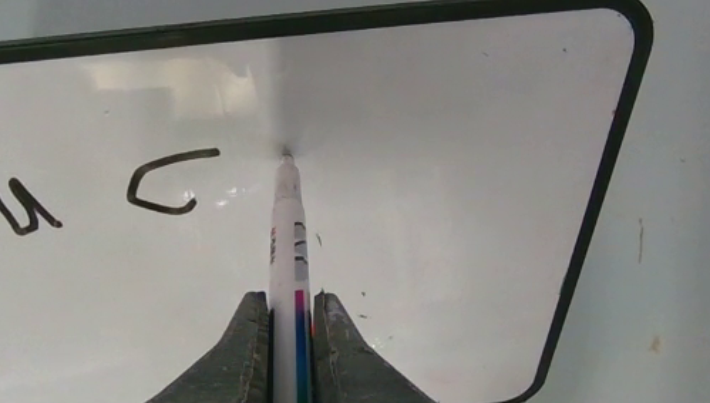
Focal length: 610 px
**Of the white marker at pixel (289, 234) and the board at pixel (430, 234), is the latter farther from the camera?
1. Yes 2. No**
1

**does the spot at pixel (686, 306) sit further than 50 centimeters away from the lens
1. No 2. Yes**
1

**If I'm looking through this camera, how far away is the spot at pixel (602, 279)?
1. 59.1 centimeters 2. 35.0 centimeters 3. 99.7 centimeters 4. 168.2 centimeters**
2

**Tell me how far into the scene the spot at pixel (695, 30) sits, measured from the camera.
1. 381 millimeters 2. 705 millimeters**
1

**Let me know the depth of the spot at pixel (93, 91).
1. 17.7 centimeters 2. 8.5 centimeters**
1

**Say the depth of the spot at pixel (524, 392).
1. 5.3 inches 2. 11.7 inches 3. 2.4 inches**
2

